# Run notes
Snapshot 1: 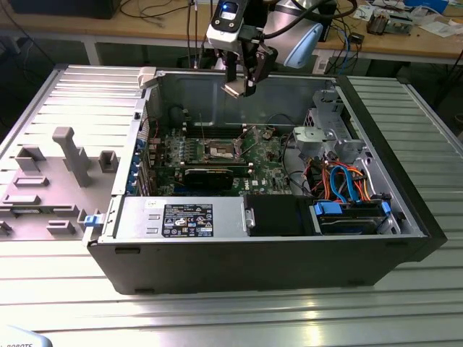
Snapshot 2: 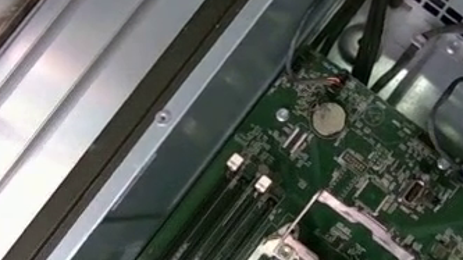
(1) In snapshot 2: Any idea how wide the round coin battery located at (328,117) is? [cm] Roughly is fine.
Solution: Around 2 centimetres, I'd say.
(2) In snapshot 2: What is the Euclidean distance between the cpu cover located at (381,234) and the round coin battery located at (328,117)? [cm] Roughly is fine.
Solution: Around 8 centimetres, point to point.
